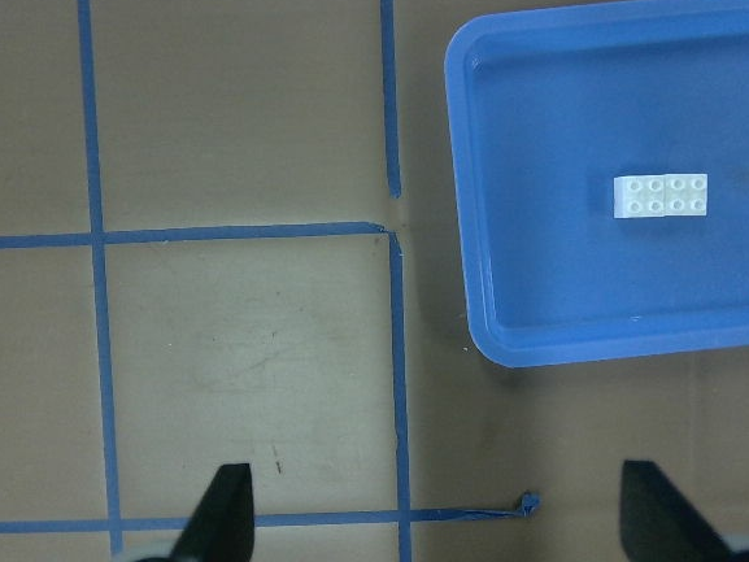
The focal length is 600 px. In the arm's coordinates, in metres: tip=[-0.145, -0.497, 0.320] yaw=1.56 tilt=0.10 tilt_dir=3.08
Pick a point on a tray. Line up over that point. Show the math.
Tray: pixel (573, 97)
Spot straight below the gripper: (409, 317)
Error right in the image: about 0.132 m
Error up in the image: about 0.174 m
Image right, in the arm's axes = (cos(yaw), sin(yaw)) = (cos(1.56), sin(1.56)) = (0.011, 1.000)
Image up, in the arm's axes = (-sin(yaw), cos(yaw)) = (-1.000, 0.011)
Move = error right * image right + error up * image up = 0.132 * (0.011, 1.000) + 0.174 * (-1.000, 0.011) = (-0.173, 0.134) m
Goal = tip + move = (-0.145, -0.497) + (-0.173, 0.134) = (-0.318, -0.363) m
Distance to move = sqrt((-0.173)^2 + 0.134^2) = 0.219 m
Lined up before moving (within 0.02 m)? 0.219 >= 0.02, so no
